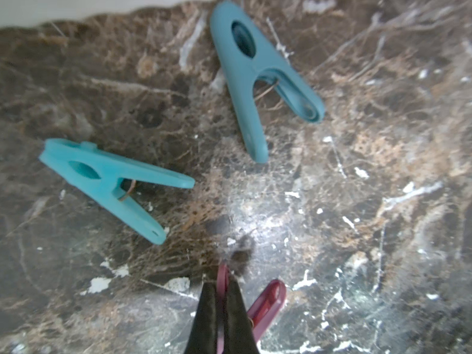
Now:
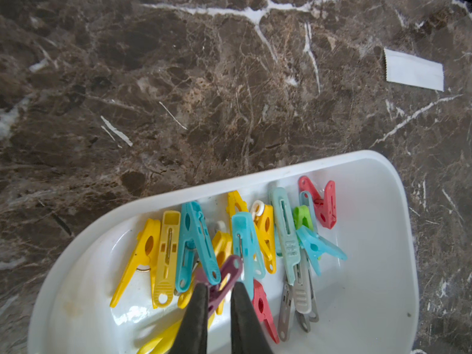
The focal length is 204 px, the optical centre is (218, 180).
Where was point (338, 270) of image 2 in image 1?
out of view
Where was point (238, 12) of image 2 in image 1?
out of view
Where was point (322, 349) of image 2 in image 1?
out of view
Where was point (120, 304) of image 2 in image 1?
out of view
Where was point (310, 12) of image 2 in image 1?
out of view
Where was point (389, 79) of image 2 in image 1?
out of view
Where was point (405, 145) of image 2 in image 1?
out of view
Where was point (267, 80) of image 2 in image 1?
out of view
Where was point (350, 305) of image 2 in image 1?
out of view
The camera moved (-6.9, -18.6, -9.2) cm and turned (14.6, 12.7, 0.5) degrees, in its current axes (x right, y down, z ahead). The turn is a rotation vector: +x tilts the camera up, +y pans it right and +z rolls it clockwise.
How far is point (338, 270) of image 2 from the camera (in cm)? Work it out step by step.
Match in image 1: out of view, so can't triangulate
Depth by eye: about 21.8 cm
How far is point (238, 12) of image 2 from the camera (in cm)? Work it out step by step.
Match in image 1: out of view, so can't triangulate
Depth by eye: about 18.3 cm
